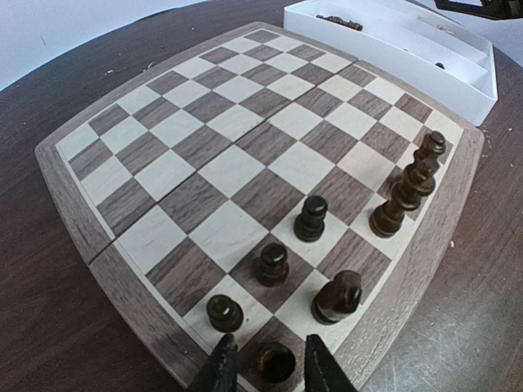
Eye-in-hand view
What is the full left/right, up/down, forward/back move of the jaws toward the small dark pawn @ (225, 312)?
Left: 1.7 centimeters, up: 1.2 centimeters and forward: 0.7 centimeters
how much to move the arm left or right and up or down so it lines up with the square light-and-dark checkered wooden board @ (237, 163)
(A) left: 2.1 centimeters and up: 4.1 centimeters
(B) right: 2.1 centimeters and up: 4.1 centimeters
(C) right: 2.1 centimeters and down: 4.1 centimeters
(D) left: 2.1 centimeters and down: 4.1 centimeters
(A)
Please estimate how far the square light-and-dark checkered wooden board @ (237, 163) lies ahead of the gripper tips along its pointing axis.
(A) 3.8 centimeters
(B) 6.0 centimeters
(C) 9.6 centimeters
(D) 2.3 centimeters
(C)
